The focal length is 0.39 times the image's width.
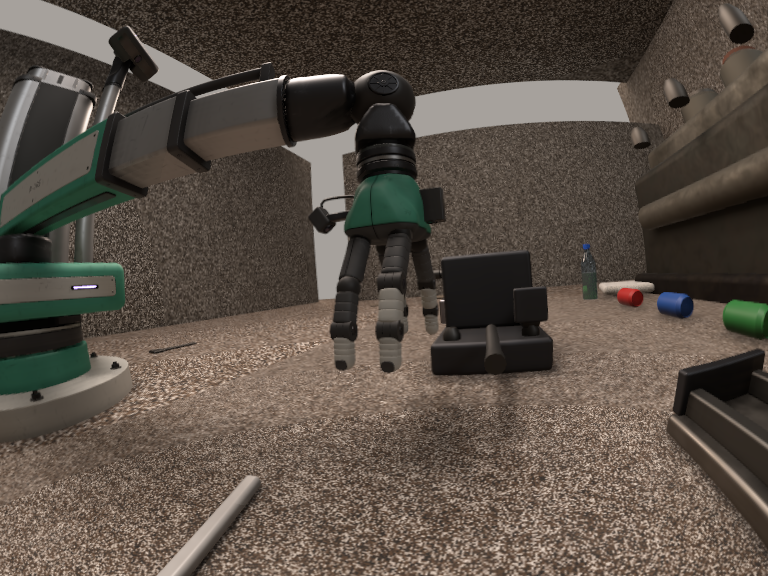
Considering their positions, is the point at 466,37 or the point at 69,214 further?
the point at 466,37

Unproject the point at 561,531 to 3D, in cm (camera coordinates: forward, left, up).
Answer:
(10.2, -9.7, -13.3)

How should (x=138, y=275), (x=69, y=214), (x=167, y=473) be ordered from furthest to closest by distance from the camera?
(x=138, y=275)
(x=69, y=214)
(x=167, y=473)

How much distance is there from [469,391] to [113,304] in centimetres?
61.2

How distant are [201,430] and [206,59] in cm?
327.6

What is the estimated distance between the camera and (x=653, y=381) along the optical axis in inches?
9.35

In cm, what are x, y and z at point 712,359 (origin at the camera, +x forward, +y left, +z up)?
(22.0, -45.9, -10.0)

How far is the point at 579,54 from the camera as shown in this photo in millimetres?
2021

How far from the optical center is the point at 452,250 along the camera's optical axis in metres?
2.835

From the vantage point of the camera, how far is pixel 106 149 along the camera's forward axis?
8.29 inches

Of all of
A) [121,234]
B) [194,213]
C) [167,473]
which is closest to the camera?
[167,473]

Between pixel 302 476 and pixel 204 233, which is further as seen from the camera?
pixel 204 233

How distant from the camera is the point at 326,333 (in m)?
1.059

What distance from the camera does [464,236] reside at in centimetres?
278.9

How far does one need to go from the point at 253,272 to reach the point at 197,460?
270.2 centimetres

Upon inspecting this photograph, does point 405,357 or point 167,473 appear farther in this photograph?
point 405,357

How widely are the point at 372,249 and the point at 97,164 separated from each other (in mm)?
2920

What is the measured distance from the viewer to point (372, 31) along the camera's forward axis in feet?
6.615

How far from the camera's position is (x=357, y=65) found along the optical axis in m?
2.522

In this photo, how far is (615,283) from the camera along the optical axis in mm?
1149

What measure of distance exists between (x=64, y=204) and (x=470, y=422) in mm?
583

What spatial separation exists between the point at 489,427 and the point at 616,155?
3.367 metres

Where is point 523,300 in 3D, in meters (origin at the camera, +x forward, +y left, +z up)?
(0.383, -0.195, -0.017)
